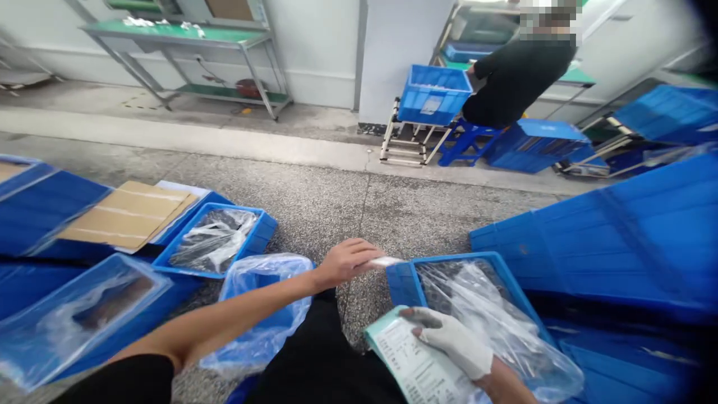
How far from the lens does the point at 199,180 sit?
1.738 metres

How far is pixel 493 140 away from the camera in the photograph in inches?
69.71

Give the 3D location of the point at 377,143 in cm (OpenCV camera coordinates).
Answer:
(27.3, -97.1, 217.1)

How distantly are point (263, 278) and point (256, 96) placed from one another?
2.735m

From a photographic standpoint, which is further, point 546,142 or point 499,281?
point 546,142

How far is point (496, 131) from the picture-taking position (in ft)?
5.560

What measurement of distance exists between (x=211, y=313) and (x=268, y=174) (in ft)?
5.703

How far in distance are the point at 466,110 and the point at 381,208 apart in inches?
55.23

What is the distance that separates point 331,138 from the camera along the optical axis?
2.175m

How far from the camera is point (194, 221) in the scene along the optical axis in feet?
3.853

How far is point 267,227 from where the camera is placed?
1280 mm

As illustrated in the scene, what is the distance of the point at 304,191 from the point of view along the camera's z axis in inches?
64.35

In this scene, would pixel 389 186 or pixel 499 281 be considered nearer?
pixel 499 281

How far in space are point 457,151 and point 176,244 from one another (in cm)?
264.4

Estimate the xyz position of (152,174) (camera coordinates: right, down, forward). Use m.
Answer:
(-2.085, -0.366, 1.775)

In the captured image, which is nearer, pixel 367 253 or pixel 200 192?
pixel 367 253

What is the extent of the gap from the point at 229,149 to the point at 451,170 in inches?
97.37

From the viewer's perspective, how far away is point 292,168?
1.783m

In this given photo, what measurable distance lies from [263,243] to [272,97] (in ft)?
7.848

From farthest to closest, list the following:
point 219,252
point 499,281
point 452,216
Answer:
point 452,216, point 219,252, point 499,281

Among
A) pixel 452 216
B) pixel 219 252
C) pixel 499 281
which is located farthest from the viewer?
pixel 452 216

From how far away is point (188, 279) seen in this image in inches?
41.46

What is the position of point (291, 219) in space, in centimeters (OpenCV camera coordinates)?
(-54.5, 19.3, 146.6)
